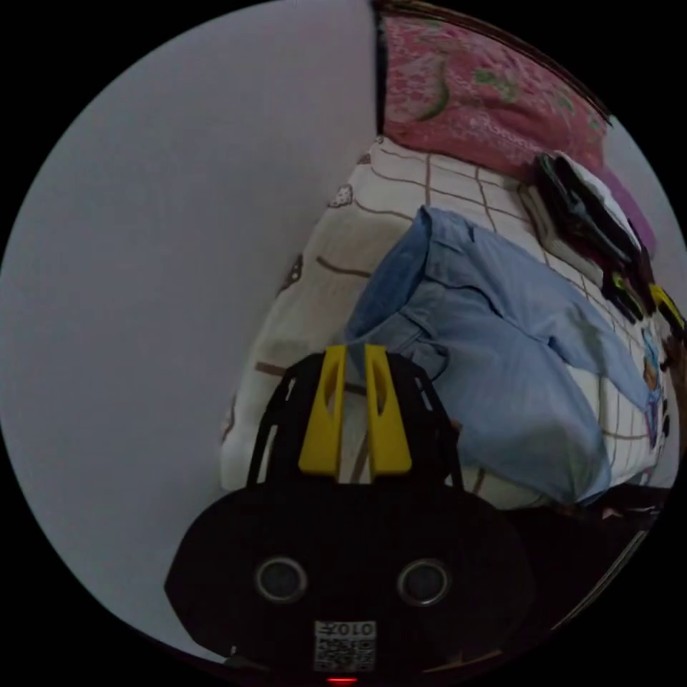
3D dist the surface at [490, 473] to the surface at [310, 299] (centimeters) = 47.5
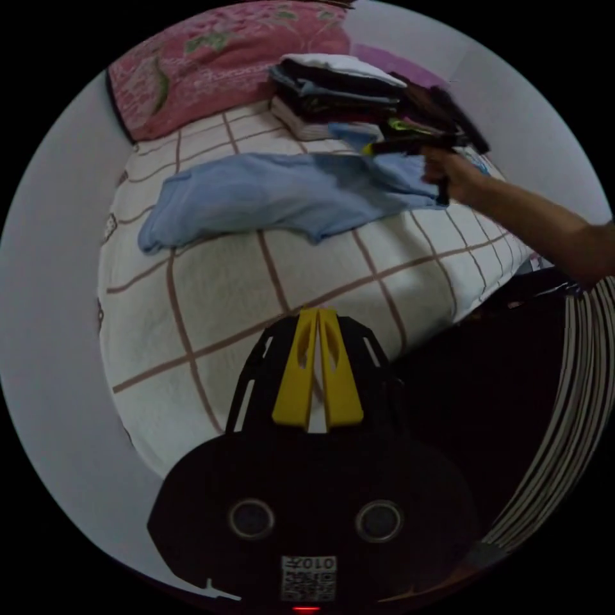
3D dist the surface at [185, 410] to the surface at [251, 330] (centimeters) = 21.7
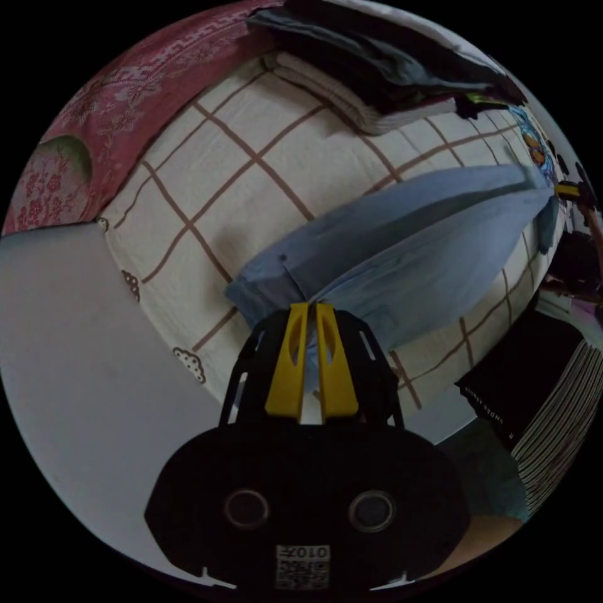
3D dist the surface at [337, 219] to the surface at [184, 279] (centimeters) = 34.7
